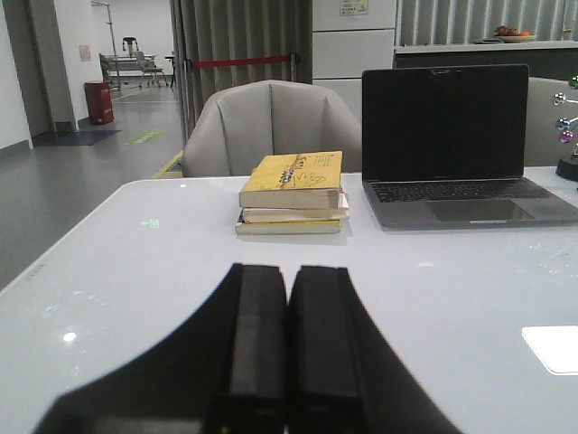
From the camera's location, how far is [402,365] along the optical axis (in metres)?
0.078

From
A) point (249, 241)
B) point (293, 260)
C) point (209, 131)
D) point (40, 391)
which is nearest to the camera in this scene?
point (40, 391)

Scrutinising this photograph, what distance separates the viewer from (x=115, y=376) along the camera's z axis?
66 millimetres

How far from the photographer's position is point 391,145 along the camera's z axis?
82.0 cm

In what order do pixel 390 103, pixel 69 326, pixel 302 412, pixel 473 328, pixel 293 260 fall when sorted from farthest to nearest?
pixel 390 103 → pixel 293 260 → pixel 69 326 → pixel 473 328 → pixel 302 412

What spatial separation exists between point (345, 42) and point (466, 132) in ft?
8.084

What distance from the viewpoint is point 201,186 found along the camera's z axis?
2.836 ft

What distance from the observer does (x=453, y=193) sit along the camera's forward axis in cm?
74.9

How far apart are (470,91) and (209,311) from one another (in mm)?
818

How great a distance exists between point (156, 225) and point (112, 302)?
21.6cm

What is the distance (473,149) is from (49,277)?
2.350ft

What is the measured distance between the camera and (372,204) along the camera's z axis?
72.0 cm

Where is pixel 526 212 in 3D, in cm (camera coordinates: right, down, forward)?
(35.4, 2.3, 66.9)

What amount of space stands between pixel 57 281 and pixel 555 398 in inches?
20.85

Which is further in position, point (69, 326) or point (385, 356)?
point (69, 326)

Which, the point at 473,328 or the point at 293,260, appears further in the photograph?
the point at 293,260

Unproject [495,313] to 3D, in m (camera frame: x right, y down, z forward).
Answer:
(0.206, 0.117, 0.448)

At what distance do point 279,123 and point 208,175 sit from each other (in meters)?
0.250

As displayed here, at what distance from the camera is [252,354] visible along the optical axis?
8.0 cm

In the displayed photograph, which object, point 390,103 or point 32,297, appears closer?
point 32,297

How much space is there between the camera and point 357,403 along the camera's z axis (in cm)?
6.7

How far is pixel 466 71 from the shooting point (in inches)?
31.37

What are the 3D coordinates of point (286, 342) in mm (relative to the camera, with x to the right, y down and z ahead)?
(-1, 28, 86)
